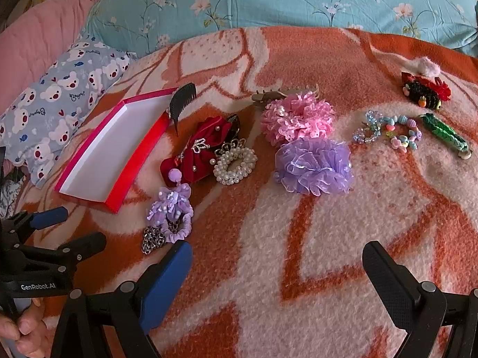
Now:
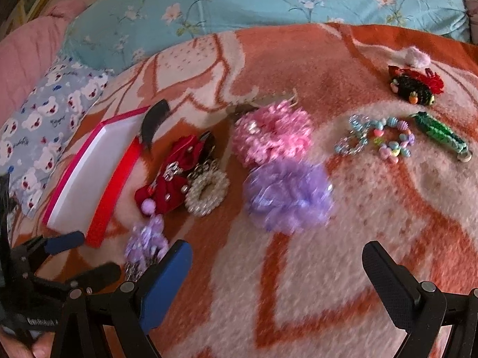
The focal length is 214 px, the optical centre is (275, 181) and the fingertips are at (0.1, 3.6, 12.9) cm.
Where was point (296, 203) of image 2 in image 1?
[325, 169]
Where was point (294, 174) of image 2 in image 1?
[321, 148]
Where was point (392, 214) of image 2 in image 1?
[401, 191]
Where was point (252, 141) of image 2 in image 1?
[282, 122]
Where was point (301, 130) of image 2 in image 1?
[326, 116]
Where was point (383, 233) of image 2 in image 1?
[394, 204]
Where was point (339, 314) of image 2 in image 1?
[358, 269]
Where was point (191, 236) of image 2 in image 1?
[218, 203]
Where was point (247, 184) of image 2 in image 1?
[279, 154]
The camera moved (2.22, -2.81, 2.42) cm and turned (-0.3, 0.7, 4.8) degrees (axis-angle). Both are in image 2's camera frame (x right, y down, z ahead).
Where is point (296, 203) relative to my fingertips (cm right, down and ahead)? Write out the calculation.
In image 1: (325, 169)
Lens distortion: small
Corrected for the turn = (325, 169) rotated by (0.3, -0.7, -4.8) degrees = (321, 164)
Shift in y = 164 - 203 = -39 px
Pixels from centre = 164 - 181 = -17 px
Depth = (focal length * move down - pixels from centre * move ahead) / shift = (214 * (-2.81) - (-17) * 2.42) / (-39) = (-601.34 - (-41.14)) / (-39) = -560.2 / (-39) = 14.4 cm
Right of the camera = (x - centre x) * depth / focal length = (296 - 275) * 14.4 / 214 = 1.4 cm
Down from the camera = (y - centre y) * depth / focal length = (203 - 181) * 14.4 / 214 = 1.5 cm
Offset = (right, down, depth) - fingertips = (1.4, 1.5, 14.4) - (0.1, 3.6, 12.9) = (1.3, -2.1, 1.5) cm
Is that point where the fingertips would close? no
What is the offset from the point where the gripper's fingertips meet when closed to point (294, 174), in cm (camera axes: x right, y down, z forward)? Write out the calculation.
In image 1: (321, 148)
Lens distortion: small
Corrected for the turn = (321, 148) rotated by (0.3, -0.7, -4.8) degrees = (315, 143)
Shift in y = 143 - 174 = -31 px
Pixels from centre = 143 - 181 = -38 px
Depth = (focal length * move down - pixels from centre * move ahead) / shift = (214 * (-2.81) - (-38) * 2.42) / (-31) = (-601.34 - (-91.96)) / (-31) = -509.38 / (-31) = 16.4 cm
Right of the camera = (x - centre x) * depth / focal length = (294 - 275) * 16.4 / 214 = 1.5 cm
Down from the camera = (y - centre y) * depth / focal length = (174 - 181) * 16.4 / 214 = -0.5 cm
Offset = (right, down, depth) - fingertips = (1.5, -0.5, 16.4) - (0.1, 3.6, 12.9) = (1.4, -4.1, 3.5) cm
Is that point where the fingertips would close? no
